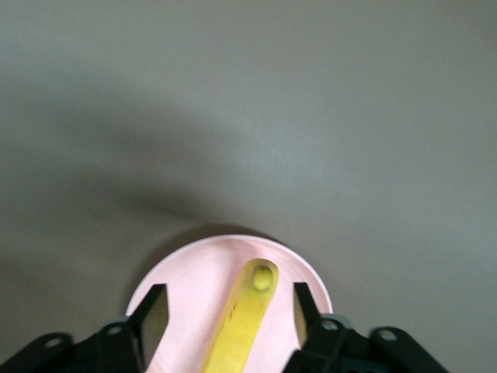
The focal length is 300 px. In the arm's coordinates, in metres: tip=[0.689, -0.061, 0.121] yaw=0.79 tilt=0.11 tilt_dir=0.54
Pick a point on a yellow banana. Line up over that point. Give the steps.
Yellow banana: at (252, 291)
Going straight down, the gripper lands at: (224, 237)
Error right in the image: about 0.021 m
Error up in the image: about -0.037 m
Image right, in the arm's axes = (cos(yaw), sin(yaw)) = (cos(0.79), sin(0.79)) = (0.704, 0.710)
Image up, in the arm's axes = (-sin(yaw), cos(yaw)) = (-0.710, 0.704)
Move = error right * image right + error up * image up = 0.021 * (0.704, 0.710) + (-0.037) * (-0.710, 0.704) = (0.041, -0.011) m
Goal = tip + move = (0.689, -0.061) + (0.041, -0.011) = (0.730, -0.072) m
Distance to move = sqrt(0.041^2 + (-0.011)^2) = 0.042 m
Lined up already (within 0.02 m)? 0.042 >= 0.02, so no
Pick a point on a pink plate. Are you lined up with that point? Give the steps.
Pink plate: at (199, 272)
Going straight down, the gripper lands at: (224, 237)
Error right in the image: about -0.025 m
Error up in the image: about -0.035 m
Image right, in the arm's axes = (cos(yaw), sin(yaw)) = (cos(0.79), sin(0.79)) = (0.704, 0.710)
Image up, in the arm's axes = (-sin(yaw), cos(yaw)) = (-0.710, 0.704)
Move = error right * image right + error up * image up = -0.025 * (0.704, 0.710) + (-0.035) * (-0.710, 0.704) = (0.007, -0.042) m
Goal = tip + move = (0.689, -0.061) + (0.007, -0.042) = (0.696, -0.103) m
Distance to move = sqrt(0.007^2 + (-0.042)^2) = 0.043 m
Lined up (within 0.02 m)? 0.043 >= 0.02, so no
